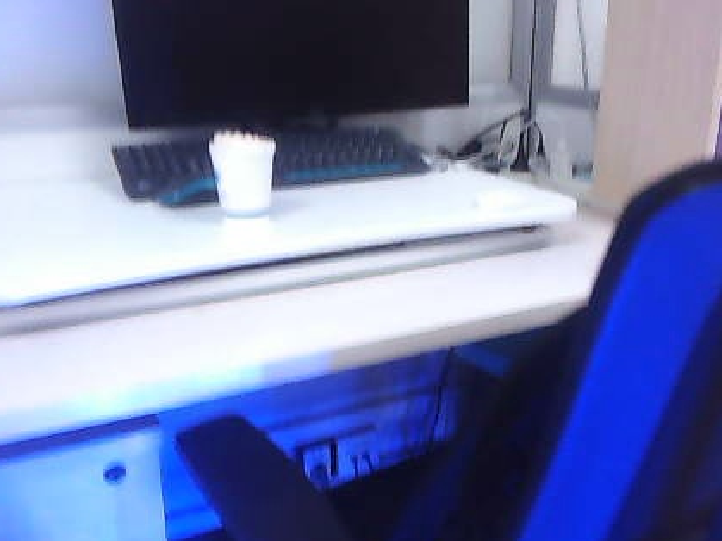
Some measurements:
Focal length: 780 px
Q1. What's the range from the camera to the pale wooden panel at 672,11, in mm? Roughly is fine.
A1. 1071 mm

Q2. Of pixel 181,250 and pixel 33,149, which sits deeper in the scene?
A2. Pixel 33,149

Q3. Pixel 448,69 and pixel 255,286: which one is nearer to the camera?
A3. Pixel 255,286

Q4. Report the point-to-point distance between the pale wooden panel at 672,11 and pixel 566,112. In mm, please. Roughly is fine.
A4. 369 mm

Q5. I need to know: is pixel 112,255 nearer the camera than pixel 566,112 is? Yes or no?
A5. Yes

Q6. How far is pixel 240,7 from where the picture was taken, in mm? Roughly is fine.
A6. 1149 mm

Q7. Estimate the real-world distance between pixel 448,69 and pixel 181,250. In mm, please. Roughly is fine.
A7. 641 mm

